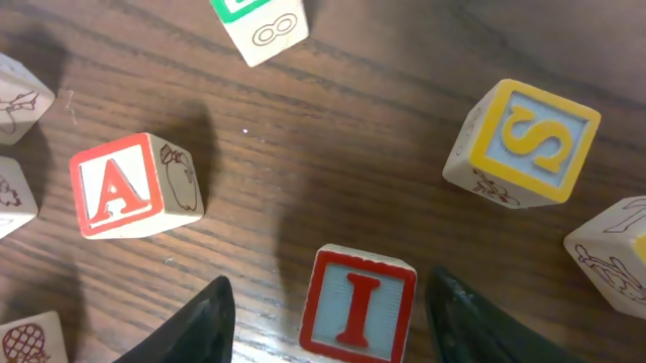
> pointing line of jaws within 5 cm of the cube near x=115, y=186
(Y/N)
N.
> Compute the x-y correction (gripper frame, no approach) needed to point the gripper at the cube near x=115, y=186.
Left: 6.6 cm; up: 2.5 cm.
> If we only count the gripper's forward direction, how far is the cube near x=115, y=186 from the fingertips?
2.3 cm.
